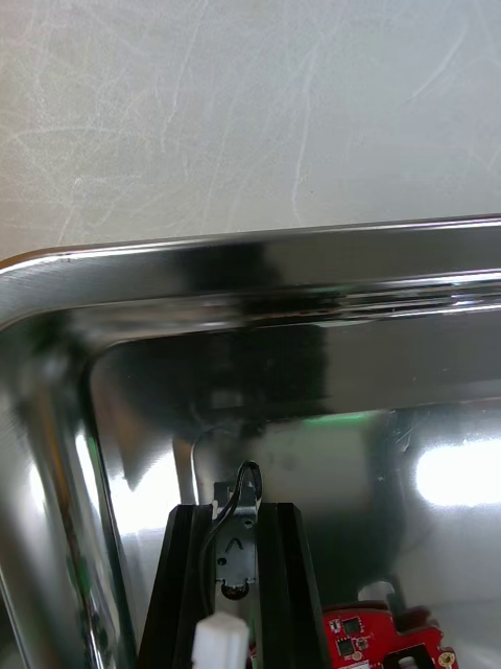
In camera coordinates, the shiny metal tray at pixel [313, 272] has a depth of 8.5 cm.
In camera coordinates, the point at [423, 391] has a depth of 12.8 cm.
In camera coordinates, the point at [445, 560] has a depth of 14.7 cm.
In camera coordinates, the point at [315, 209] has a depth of 11.2 cm.
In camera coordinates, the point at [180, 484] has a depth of 13.1 cm.
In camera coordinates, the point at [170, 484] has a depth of 13.1 cm.
